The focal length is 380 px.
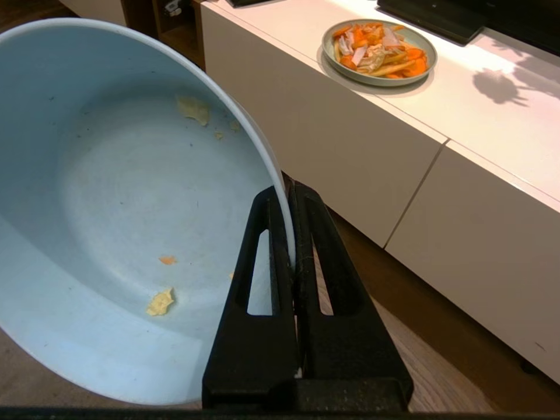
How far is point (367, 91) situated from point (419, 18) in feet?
0.867

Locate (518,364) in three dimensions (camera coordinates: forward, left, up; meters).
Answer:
(0.804, -0.487, -0.318)

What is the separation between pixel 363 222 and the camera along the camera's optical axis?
81.3 centimetres

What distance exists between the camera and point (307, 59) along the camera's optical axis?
68.4 cm

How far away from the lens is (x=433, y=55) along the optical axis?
672 millimetres

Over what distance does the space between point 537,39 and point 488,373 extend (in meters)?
0.665

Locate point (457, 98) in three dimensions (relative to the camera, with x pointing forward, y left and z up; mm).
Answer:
(644, -290, 183)

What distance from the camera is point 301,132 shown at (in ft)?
2.599

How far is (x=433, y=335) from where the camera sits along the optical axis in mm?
823

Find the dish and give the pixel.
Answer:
[103,204]

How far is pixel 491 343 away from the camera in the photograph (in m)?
0.825

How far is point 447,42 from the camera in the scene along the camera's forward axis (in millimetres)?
751

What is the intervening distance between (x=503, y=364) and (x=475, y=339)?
0.065 m

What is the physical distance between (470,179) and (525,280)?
0.185 m

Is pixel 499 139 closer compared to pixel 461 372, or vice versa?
pixel 499 139

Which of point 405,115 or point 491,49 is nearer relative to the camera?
point 405,115

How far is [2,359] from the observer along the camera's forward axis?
27.80 inches
